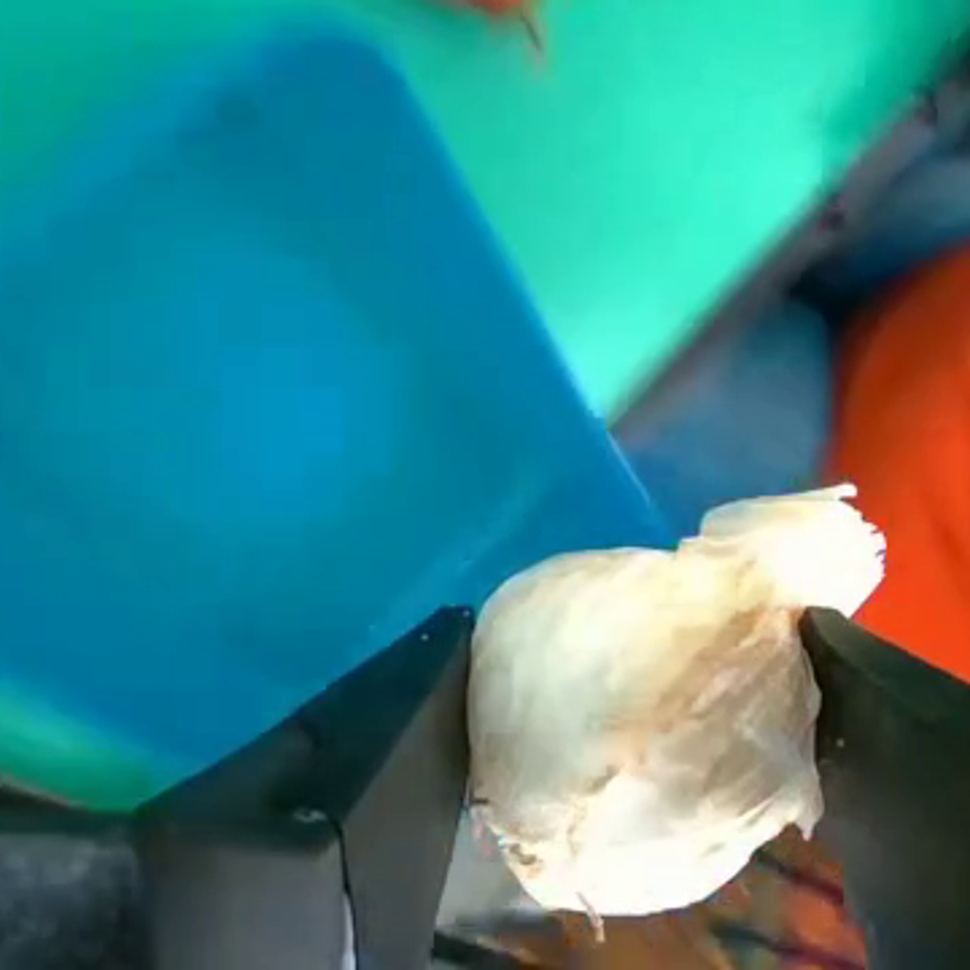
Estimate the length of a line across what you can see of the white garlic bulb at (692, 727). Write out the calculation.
True span ≈ 3.8 cm
Edges: (640, 550), (736, 873)
Span in the image = √((736 − 640)² + (873 − 550)²) = 337 px
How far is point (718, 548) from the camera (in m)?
0.106
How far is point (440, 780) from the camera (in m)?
0.085
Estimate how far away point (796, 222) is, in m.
0.329
